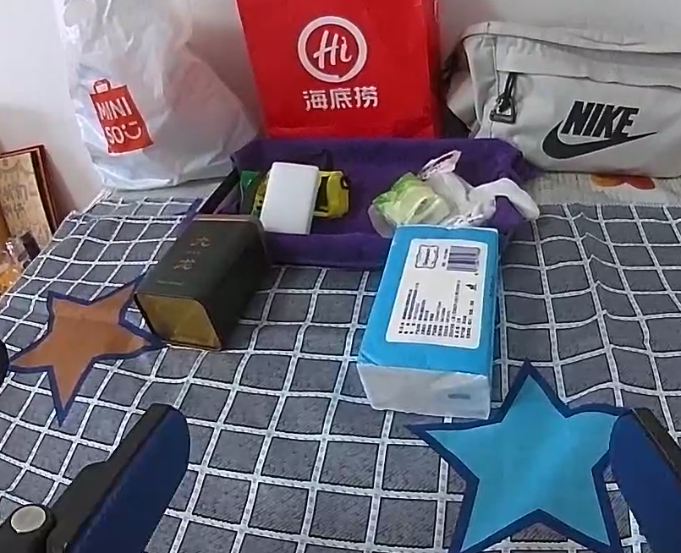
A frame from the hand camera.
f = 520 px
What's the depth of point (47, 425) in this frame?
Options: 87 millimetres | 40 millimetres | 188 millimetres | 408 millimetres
408 millimetres
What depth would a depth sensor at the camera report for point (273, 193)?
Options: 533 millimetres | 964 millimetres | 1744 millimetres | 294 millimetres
533 millimetres
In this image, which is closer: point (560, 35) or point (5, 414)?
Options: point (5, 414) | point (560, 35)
point (5, 414)
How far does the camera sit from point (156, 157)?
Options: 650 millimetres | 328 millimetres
650 millimetres
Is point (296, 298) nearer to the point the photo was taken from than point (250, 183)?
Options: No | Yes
Yes
